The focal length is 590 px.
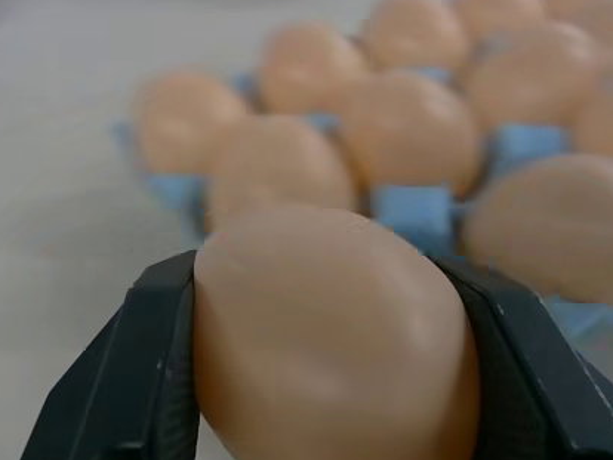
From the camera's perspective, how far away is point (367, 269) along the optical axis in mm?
76

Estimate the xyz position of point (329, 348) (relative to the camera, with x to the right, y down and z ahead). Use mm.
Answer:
(3, 14, 71)

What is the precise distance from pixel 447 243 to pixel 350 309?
0.287 ft

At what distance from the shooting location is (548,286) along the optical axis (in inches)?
5.51

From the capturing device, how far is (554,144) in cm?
17.0

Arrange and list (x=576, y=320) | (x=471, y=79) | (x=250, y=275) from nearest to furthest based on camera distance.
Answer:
1. (x=250, y=275)
2. (x=576, y=320)
3. (x=471, y=79)

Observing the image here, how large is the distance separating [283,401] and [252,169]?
0.09 m

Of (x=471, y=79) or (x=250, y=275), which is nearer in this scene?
(x=250, y=275)

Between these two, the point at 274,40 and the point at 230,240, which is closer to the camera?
the point at 230,240

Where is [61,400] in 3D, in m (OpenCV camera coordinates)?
(-0.027, 0.019, 0.063)

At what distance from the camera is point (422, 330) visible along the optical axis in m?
0.07

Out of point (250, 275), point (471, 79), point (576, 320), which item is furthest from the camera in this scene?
point (471, 79)

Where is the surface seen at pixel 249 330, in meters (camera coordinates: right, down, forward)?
(-0.007, 0.013, 0.075)

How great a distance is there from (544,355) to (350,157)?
0.11 meters

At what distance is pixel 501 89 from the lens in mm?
175

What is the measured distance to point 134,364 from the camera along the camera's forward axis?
6.5 centimetres

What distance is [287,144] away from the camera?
0.508ft

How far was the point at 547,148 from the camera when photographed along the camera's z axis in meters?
0.17

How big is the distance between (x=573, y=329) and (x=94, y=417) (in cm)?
11.2

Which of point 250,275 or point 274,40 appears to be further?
point 274,40

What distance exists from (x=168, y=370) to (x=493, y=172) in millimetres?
133

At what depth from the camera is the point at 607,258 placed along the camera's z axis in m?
0.13

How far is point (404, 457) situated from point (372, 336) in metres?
0.01
